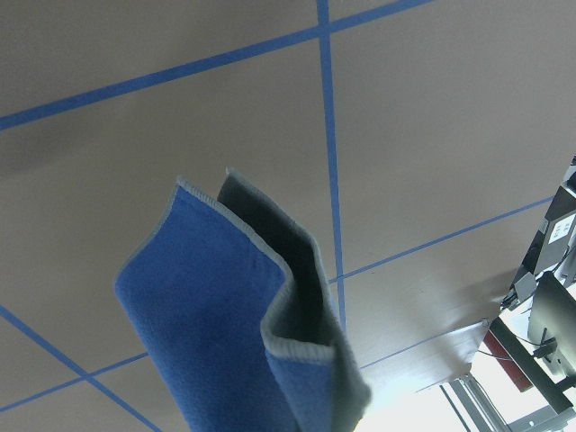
Camera-to-pixel (68, 66) range? [mm] A rough figure will do. Digits only.
310
Which is further into the scene, pixel (43, 179) or pixel (370, 127)?
pixel (370, 127)
What is the distance between the camera and pixel (381, 69)? [mm] A rough figure will do. Digits only.
410
Seen from the camera, which is farther off, pixel (67, 122) or pixel (544, 49)?
pixel (544, 49)
What's the distance to pixel (74, 210) from the camera position? [mm] A rough figure will do. Digits only.
397
How far is pixel (381, 69) located from pixel (68, 66)? [mm] A rough figure will do. Digits only.
275
